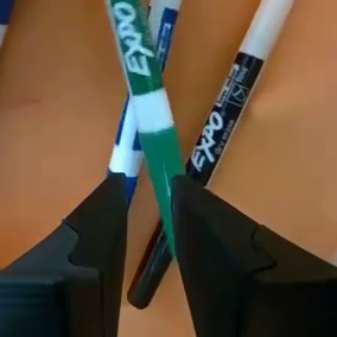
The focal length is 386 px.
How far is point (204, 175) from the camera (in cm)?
13.9
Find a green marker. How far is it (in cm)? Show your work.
Location: (135, 78)
Endpoints: (127, 82), (161, 74)
Span in the image = √((161 - 127)² + (82 - 74)²) = 35 px
Real span ≈ 1.0 cm
Depth = focal length · real span / span in the image = 386 · 1.0 / 35 = 11.0 cm
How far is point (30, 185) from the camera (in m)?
0.148
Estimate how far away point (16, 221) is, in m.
0.152
